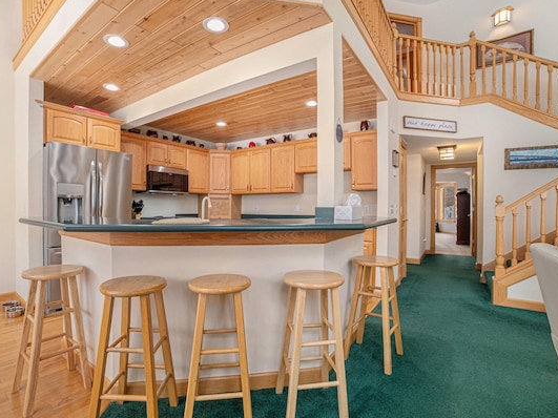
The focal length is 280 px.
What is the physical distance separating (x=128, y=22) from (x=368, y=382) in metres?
2.99

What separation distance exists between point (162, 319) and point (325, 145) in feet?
5.11

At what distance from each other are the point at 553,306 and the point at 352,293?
1205mm

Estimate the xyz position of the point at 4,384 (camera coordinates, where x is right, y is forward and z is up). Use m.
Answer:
(-1.76, 1.73, -1.13)

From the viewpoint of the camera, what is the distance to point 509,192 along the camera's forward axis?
446 cm

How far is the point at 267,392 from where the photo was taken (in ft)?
5.71

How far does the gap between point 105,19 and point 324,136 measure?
1.78 meters

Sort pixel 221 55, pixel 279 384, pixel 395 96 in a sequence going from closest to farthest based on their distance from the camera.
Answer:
1. pixel 279 384
2. pixel 221 55
3. pixel 395 96

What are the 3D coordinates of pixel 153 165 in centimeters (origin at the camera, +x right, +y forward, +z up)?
(-198, 433, 69)

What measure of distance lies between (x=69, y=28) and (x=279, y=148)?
3368mm

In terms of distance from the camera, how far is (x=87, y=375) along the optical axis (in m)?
1.72

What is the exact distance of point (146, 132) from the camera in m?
4.60

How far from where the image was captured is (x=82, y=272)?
69.5 inches

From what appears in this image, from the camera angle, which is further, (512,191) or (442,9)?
(442,9)

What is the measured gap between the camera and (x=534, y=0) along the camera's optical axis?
507cm

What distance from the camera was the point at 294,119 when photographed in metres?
4.44

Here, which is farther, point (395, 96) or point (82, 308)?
point (395, 96)

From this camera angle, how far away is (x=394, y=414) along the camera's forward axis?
161cm

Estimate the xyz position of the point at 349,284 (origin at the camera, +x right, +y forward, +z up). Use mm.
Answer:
(534, 2244, -577)

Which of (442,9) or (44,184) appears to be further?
(442,9)

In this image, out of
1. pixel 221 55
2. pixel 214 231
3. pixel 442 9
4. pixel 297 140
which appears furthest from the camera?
pixel 442 9

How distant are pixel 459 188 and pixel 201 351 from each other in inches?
488

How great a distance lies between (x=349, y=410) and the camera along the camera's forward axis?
1628mm
